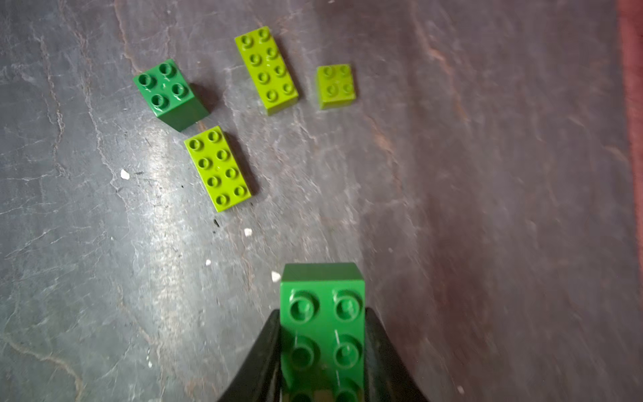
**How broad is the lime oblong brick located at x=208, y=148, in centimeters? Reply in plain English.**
Around 3.2 centimetres across.

